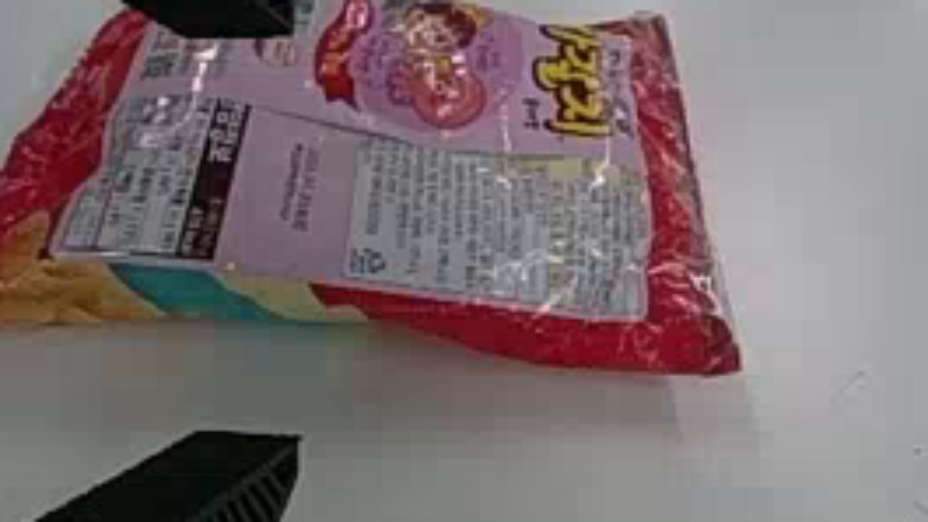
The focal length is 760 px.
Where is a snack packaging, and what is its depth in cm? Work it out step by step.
Location: (411, 166)
Edge pixels: (16, 140), (697, 187)
Span in pixels = √((697 − 16)² + (187 − 140)²) = 683 px
Real span ≈ 23.2 cm
Depth = focal length × real span ÷ span in pixels = 760 × 23.2 ÷ 683 = 25.8 cm
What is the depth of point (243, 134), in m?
0.235
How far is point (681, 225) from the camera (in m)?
0.278
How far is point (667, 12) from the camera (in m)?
0.441
